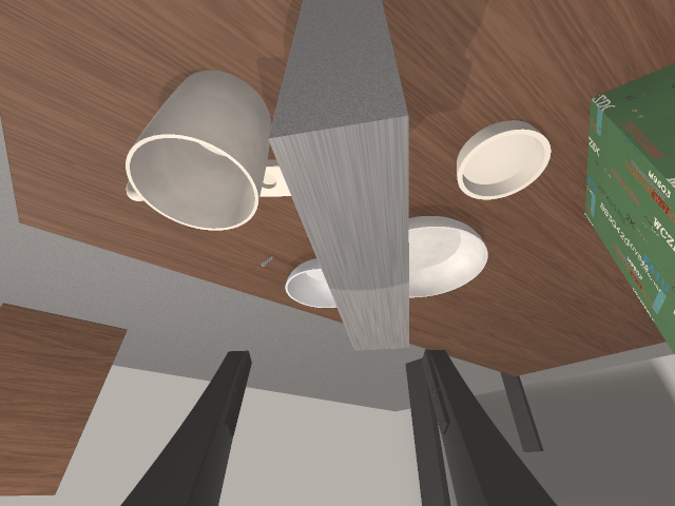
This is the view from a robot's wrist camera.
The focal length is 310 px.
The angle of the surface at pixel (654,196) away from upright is 0°.
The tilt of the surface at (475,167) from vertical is 90°.
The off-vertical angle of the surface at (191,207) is 0°.
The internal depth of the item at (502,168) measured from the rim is 0.016 metres.
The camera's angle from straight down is 53°.
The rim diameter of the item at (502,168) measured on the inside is 0.070 metres.
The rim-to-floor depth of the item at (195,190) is 0.089 metres.
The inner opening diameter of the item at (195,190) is 0.082 metres.
